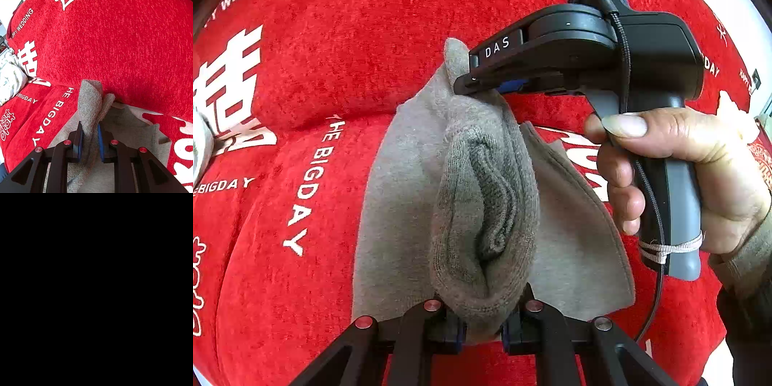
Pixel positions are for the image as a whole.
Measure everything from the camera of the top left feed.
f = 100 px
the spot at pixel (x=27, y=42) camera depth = 34.7 cm
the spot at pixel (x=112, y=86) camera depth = 20.9 cm
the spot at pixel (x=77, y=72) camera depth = 23.5 cm
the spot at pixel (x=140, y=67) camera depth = 15.1 cm
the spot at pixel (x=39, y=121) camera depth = 29.3 cm
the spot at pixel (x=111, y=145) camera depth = 7.2 cm
